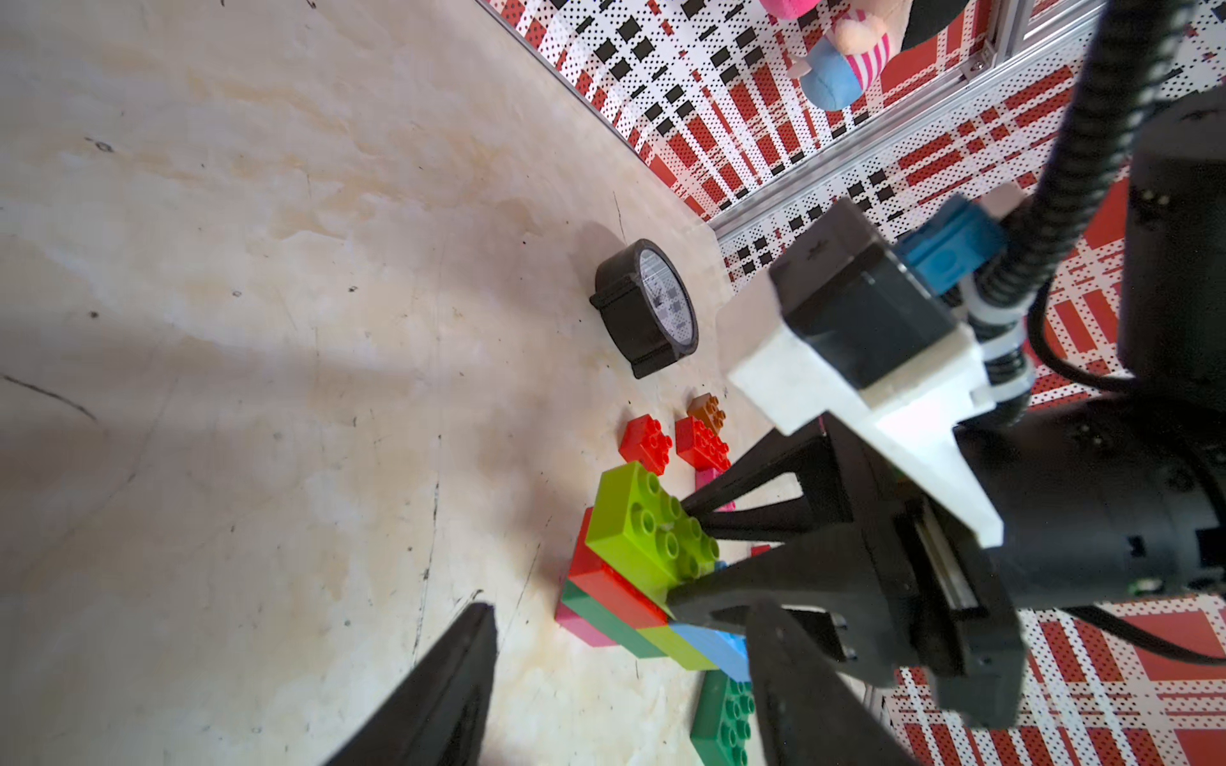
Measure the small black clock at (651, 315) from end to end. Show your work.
Physical size ≈ 9.7 cm
Endpoints: (615, 254), (677, 360)
Size in pixels = √((677 - 615)² + (360 - 254)²) = 123 px
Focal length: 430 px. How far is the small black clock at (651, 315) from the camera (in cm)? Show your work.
Distance from the camera = focal length × physical size / size in pixels = 430 × 9.7 / 123 = 33.9 cm
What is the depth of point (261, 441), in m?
0.14
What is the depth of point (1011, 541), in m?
0.12
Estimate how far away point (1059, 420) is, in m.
0.14
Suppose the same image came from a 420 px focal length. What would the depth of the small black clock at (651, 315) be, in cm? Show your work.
Distance from the camera = focal length × physical size / size in pixels = 420 × 9.7 / 123 = 33.1 cm
